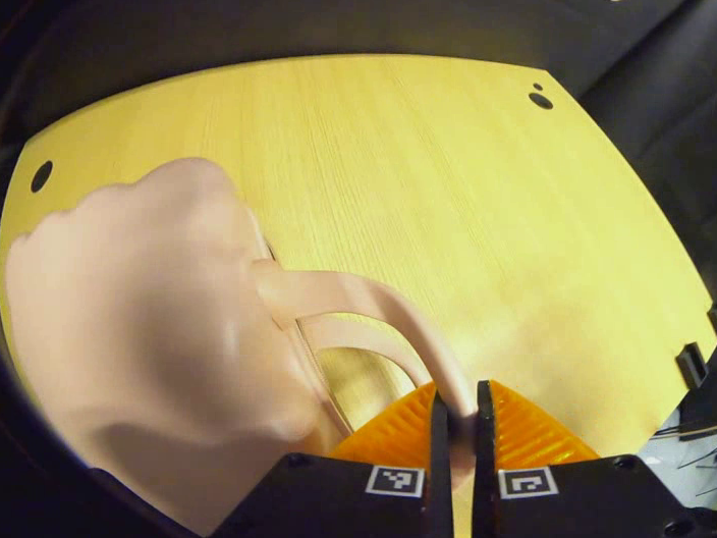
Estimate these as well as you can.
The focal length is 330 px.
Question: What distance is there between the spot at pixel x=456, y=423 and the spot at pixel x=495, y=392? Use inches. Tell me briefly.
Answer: Just about 1.0 inches.

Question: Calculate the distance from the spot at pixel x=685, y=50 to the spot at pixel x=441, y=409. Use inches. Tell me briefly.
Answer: Looks like 40.0 inches.

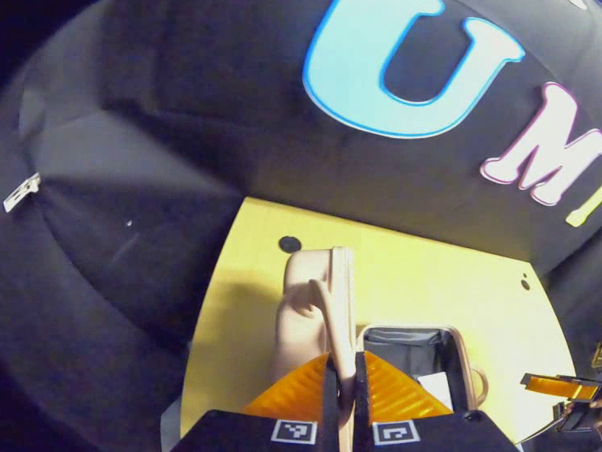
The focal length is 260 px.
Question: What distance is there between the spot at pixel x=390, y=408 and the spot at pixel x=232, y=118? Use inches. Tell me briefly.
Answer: Just about 19.5 inches.

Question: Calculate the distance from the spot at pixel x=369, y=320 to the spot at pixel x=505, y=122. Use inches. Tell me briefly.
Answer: Looks like 20.7 inches.

